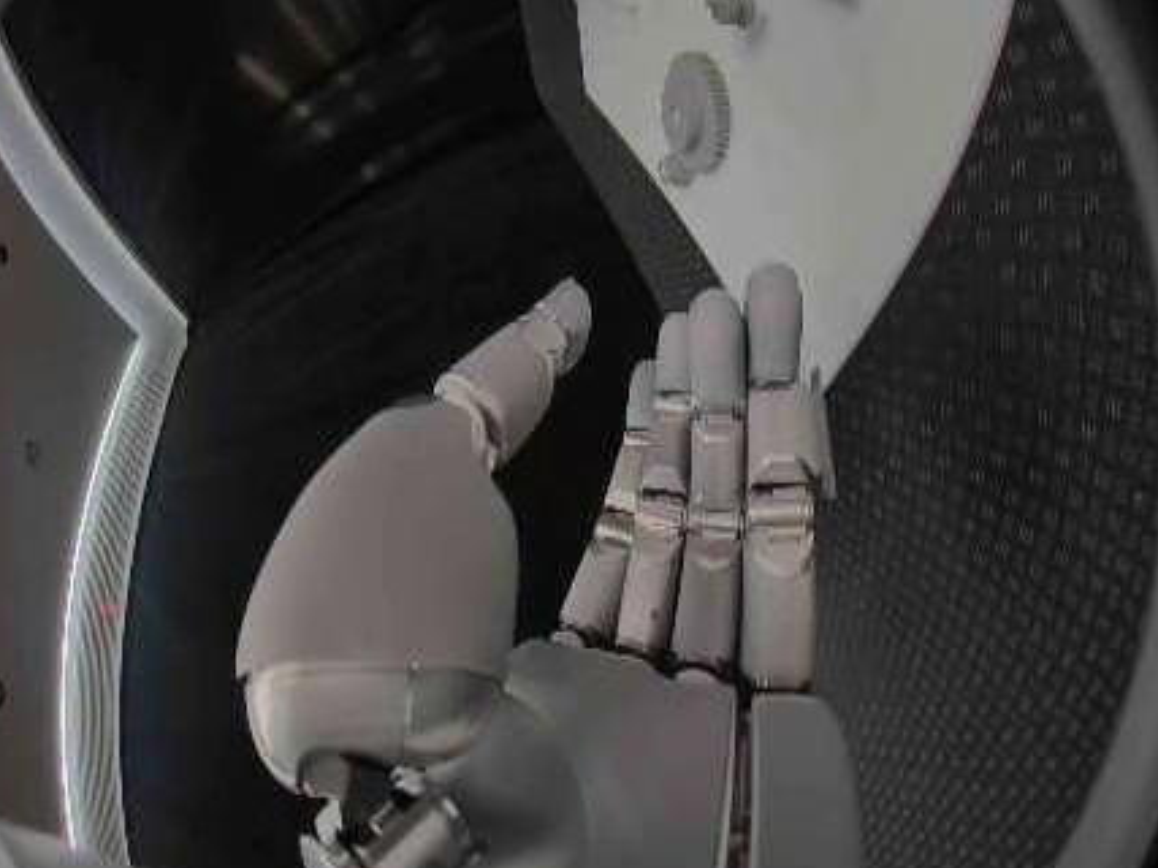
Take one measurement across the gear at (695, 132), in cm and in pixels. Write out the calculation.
Actual size: about 6.3 cm
Edges: (694, 178), (698, 53)
Size in the image = sqrt((698 - 694)^2 + (178 - 53)^2) = 125 px
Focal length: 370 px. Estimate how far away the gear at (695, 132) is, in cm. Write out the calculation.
Depth = focal length * actual size / size in the image = 370 * 6.3 / 125 = 18.6 cm
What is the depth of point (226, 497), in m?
0.958
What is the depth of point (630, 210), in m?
0.397
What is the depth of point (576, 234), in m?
1.098
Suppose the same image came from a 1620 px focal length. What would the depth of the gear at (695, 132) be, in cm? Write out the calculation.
Depth = focal length * actual size / size in the image = 1620 * 6.3 / 125 = 81.6 cm
